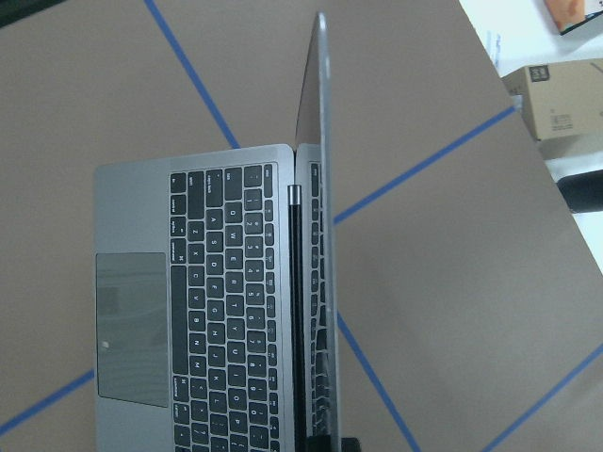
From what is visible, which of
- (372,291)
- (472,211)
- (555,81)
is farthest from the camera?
(555,81)

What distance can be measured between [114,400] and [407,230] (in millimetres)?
427

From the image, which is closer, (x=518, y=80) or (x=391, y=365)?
(x=391, y=365)

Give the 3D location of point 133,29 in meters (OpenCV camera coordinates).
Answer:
(-0.205, -0.242, 0.532)

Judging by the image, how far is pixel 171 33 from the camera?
54.2 centimetres

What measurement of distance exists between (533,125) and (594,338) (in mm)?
383

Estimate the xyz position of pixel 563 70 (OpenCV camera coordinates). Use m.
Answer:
(0.495, -0.298, 0.821)

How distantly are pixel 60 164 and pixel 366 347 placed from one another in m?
0.442

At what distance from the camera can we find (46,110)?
50.5 centimetres

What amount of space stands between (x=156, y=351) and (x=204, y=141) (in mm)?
314

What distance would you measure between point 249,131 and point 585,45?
0.906 metres

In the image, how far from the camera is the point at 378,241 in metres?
0.596

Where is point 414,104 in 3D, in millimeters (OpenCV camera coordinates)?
(159, -174, 617)

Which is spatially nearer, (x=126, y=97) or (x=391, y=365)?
(x=126, y=97)

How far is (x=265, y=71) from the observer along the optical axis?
1.864 feet

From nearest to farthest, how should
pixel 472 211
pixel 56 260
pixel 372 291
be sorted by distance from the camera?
pixel 56 260
pixel 372 291
pixel 472 211

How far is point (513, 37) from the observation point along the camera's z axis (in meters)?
0.964

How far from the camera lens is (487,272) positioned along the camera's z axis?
634 millimetres

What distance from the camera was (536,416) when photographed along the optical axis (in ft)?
2.109

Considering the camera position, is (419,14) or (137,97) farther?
(419,14)

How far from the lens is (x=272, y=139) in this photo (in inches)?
22.29

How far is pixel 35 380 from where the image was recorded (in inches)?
19.25

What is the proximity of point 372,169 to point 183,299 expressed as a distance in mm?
374
